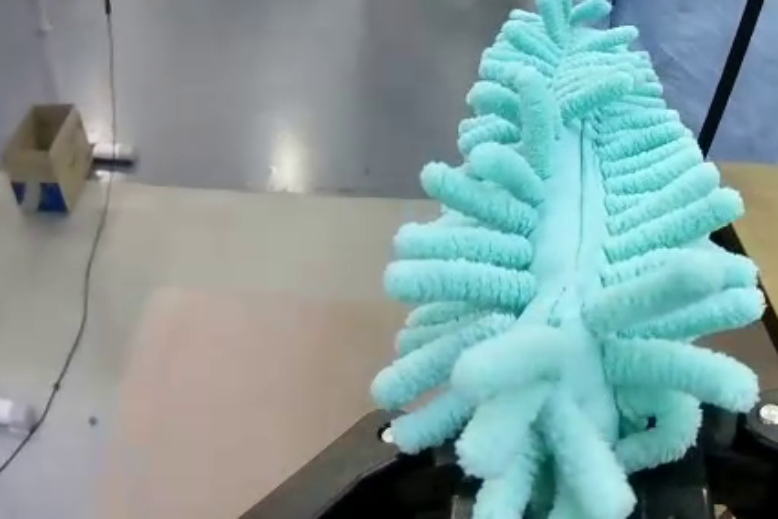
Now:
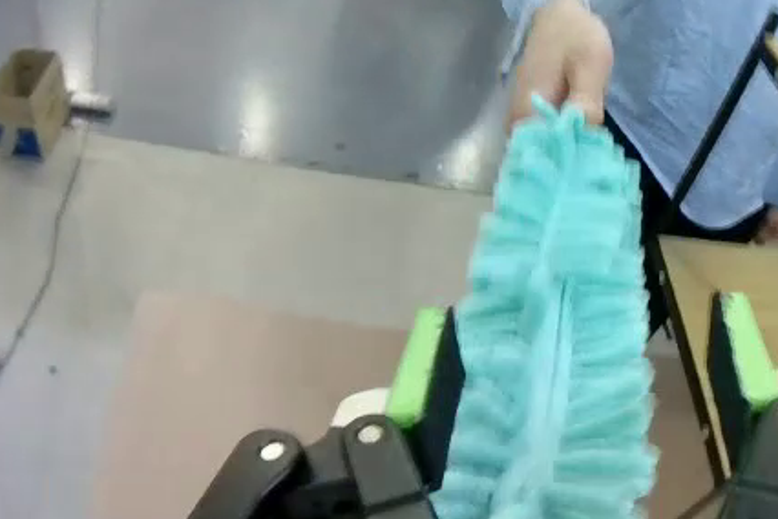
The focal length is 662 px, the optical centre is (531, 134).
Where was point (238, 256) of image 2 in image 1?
[274, 289]
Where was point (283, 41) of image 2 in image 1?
[302, 75]
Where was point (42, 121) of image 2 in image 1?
[65, 173]
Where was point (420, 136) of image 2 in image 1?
[449, 153]
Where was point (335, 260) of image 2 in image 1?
[373, 283]
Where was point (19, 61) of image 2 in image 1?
[36, 117]
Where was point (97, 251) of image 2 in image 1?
[130, 296]
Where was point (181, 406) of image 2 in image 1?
[196, 402]
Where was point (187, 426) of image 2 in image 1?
[202, 423]
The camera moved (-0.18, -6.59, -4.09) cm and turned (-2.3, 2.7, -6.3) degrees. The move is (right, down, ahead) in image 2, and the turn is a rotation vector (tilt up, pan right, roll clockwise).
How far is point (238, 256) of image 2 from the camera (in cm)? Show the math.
Same point in image 1: (274, 289)
Lens distortion: too large to triangulate
Depth: about 158.9 cm
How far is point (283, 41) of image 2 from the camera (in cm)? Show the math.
Same point in image 1: (302, 75)
Lens distortion: too large to triangulate
Depth: about 238.0 cm
